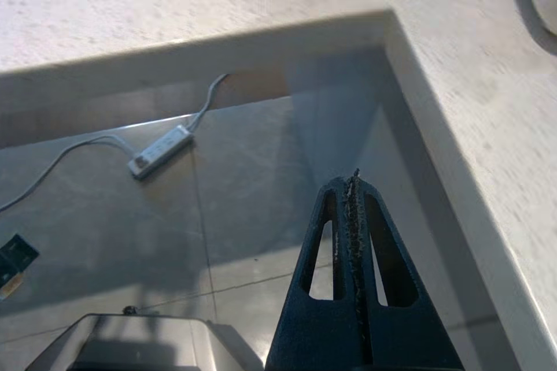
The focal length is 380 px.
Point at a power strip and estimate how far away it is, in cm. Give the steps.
Pixel: (163, 148)
Edge pixels: (132, 172), (188, 130)
Size in pixels = √((188 − 132)² + (172 − 130)²) = 70 px
True size ≈ 20.2 cm
Depth = focal length × true size ÷ size in pixels = 380 × 20.2 ÷ 70 = 109.7 cm
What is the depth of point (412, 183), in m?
0.37
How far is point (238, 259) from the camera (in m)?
1.02
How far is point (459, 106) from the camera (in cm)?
24.6
